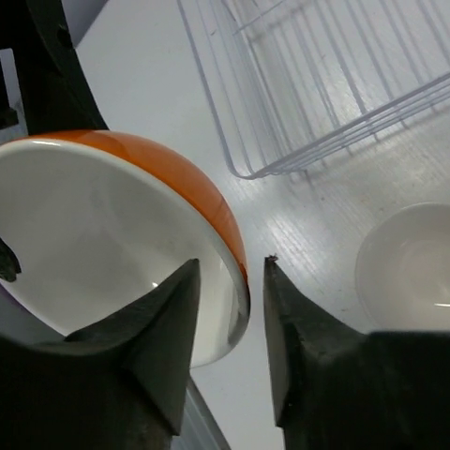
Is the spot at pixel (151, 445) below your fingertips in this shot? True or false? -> True.
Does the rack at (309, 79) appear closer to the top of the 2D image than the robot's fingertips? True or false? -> True.
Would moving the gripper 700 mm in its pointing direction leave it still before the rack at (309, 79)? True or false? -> False
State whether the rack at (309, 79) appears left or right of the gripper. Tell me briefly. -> Right.
